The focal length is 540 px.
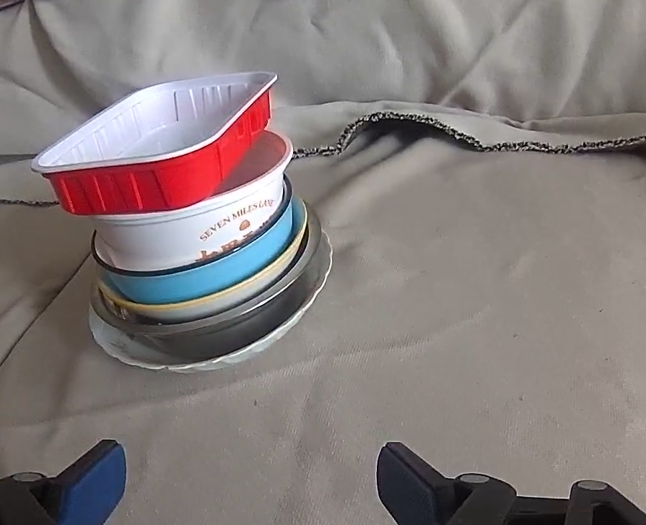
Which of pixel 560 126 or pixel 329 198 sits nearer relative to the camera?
pixel 329 198

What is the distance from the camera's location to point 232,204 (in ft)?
0.974

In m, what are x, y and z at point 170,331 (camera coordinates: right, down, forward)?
(-0.092, 0.042, 0.316)

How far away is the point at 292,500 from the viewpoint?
27.0 cm

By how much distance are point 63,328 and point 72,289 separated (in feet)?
0.238

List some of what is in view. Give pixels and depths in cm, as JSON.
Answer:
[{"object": "white bowl", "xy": [196, 230], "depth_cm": 29.5}]

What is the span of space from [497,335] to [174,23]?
0.543m

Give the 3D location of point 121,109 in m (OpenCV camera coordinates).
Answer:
(-0.140, -0.113, 0.356)

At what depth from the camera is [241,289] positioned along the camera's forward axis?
0.318 metres

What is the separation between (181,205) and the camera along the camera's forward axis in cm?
27.0

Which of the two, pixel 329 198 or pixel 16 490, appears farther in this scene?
pixel 329 198

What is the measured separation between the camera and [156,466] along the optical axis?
295 millimetres

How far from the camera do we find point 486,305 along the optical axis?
37.0 centimetres

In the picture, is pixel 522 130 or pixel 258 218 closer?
pixel 258 218

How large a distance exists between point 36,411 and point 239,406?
0.532ft

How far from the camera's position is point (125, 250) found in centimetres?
30.1

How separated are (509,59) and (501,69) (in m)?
0.016

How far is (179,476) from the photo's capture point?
288mm
